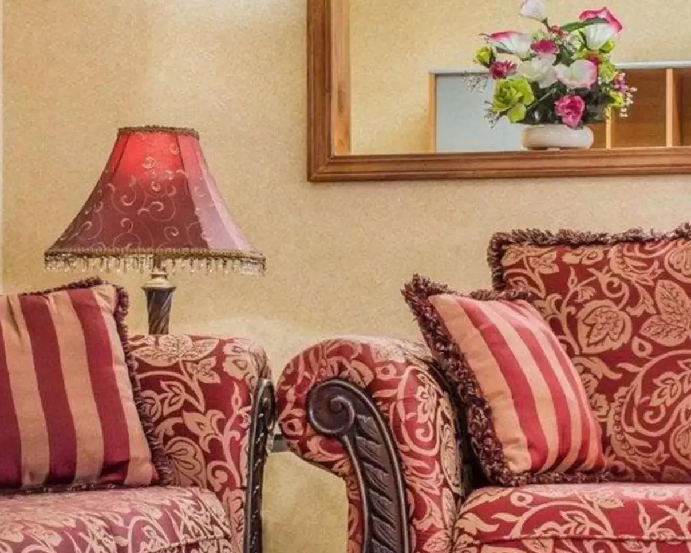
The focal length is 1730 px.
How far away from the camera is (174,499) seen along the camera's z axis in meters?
2.91

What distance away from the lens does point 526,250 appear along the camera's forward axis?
3.68 metres

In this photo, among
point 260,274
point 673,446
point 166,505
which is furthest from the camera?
point 260,274

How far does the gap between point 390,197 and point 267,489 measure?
75cm

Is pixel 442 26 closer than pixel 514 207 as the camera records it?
No

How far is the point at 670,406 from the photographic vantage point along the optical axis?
3486mm

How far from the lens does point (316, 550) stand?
409 centimetres

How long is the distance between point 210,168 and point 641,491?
160 centimetres

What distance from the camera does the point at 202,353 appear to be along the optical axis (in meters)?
3.20

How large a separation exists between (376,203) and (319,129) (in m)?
0.22

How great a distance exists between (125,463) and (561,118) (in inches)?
57.7

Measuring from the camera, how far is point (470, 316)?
10.7ft

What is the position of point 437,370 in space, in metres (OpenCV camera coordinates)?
(0.17, 0.18, 3.29)

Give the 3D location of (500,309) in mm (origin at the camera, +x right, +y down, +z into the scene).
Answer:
(303, 65, 3365)

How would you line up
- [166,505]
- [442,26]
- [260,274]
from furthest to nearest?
[442,26], [260,274], [166,505]

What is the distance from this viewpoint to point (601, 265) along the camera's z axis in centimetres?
362

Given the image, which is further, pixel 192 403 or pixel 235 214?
pixel 235 214

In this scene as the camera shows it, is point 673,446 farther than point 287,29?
No

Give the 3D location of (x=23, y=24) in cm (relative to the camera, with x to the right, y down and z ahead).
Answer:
(-79, -62, 435)

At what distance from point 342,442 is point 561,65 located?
1296mm

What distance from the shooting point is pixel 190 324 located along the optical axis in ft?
13.8

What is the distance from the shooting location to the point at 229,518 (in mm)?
3092

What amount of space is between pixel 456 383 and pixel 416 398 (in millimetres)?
176
